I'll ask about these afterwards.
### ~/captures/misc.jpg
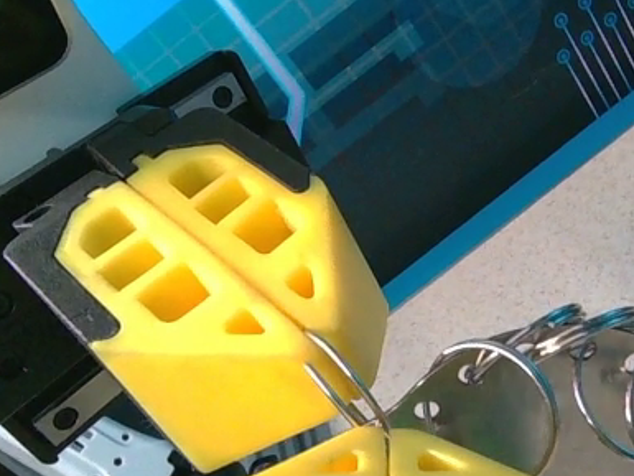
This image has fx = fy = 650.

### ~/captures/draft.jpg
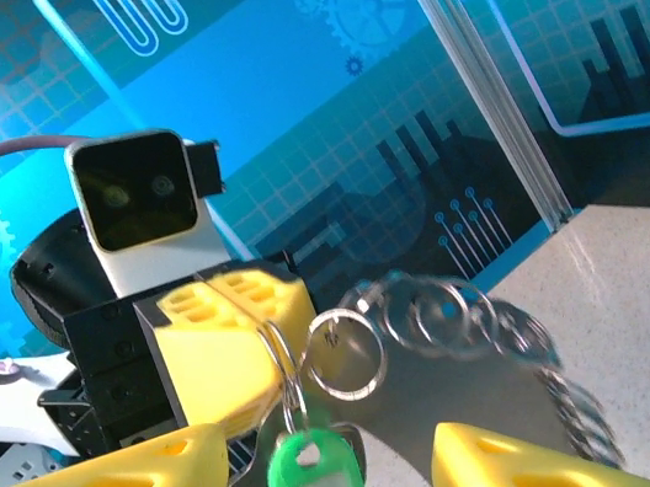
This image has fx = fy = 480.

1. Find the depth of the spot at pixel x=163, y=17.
Approximately 71.0 centimetres.
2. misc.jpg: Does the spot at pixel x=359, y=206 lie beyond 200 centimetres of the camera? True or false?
False.
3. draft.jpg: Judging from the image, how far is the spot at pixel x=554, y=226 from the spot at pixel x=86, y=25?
Approximately 84.5 centimetres.
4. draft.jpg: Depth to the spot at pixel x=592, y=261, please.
Approximately 70.9 centimetres.
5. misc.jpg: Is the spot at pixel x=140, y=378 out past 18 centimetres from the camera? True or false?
False.
